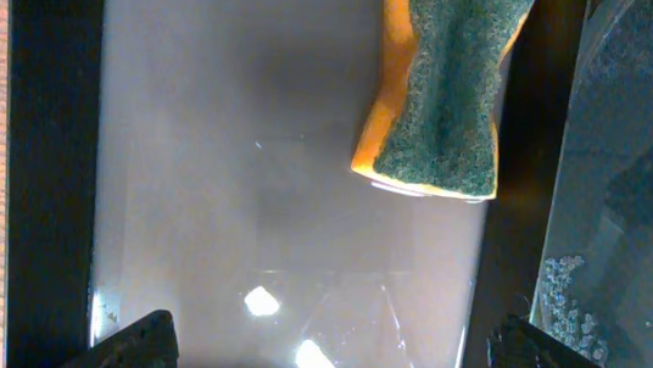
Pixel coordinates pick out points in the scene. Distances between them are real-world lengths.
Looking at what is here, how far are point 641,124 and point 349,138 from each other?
0.126 meters

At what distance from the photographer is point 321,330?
18.0 cm

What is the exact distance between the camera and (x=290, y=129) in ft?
0.565

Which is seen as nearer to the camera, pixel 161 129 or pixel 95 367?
pixel 95 367

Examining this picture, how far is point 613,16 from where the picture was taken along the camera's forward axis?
163mm

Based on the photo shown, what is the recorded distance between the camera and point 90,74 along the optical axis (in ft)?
0.561

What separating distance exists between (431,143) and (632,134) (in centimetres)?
9.7

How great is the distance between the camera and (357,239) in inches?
6.92

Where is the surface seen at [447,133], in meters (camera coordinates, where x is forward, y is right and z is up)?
(0.142, 0.044, 0.018)

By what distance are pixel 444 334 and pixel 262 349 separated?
0.084 meters

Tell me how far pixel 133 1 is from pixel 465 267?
184 millimetres

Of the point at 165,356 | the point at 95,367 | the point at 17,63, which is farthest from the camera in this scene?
the point at 17,63

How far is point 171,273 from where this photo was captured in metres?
0.179

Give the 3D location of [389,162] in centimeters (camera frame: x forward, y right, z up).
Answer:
(14.1, 2.2, 0.8)

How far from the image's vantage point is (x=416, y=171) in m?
0.143

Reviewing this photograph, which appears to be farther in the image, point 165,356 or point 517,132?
point 517,132

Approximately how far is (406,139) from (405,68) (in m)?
0.025

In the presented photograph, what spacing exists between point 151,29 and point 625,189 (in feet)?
0.708

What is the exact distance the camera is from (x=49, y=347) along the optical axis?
16.5cm

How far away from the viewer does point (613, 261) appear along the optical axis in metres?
0.172

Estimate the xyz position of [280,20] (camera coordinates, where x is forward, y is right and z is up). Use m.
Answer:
(0.168, -0.019, 0.069)

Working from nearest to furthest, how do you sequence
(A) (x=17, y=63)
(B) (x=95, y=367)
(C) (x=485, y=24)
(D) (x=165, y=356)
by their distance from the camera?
(B) (x=95, y=367)
(D) (x=165, y=356)
(C) (x=485, y=24)
(A) (x=17, y=63)

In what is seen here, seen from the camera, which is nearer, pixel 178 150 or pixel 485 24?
pixel 485 24
